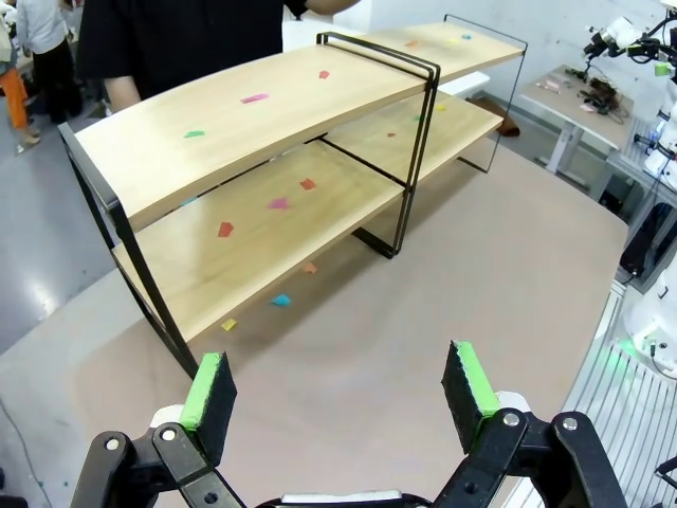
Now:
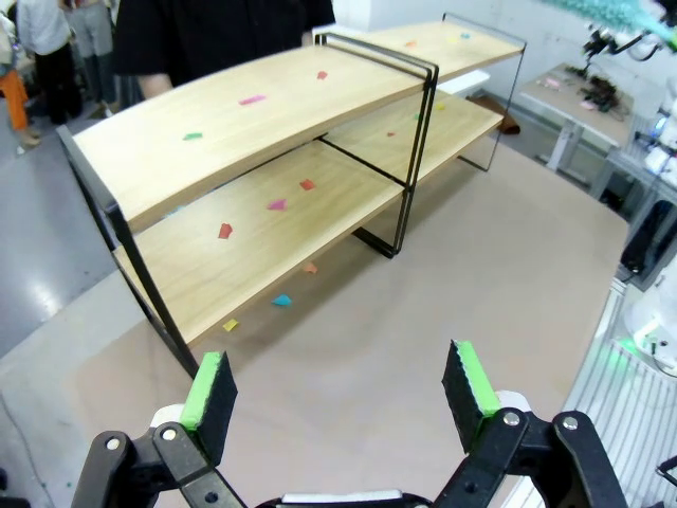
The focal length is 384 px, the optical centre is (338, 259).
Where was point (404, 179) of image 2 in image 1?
[405, 179]
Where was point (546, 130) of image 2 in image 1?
[545, 132]
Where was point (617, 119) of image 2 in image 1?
[616, 121]
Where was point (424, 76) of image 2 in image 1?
[426, 77]
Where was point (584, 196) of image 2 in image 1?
[583, 198]
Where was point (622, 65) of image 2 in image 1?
[622, 67]
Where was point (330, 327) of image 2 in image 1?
[329, 327]
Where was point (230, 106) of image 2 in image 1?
[232, 104]
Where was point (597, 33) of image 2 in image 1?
[598, 35]
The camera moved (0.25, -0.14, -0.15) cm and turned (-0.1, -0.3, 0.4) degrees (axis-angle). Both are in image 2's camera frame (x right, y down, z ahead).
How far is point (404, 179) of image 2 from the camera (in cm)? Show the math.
In image 1: (405, 179)
Lens distortion: small
With the camera's turn undone = (405, 179) rotated by (0.1, 0.3, -0.4) degrees = (407, 178)
Parallax in x = 407 - 404 = 3 px, too small to triangulate
Depth ~ 60.6 cm
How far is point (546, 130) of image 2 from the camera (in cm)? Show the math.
In image 1: (545, 132)
Lens distortion: too large to triangulate
Depth ~ 287.9 cm
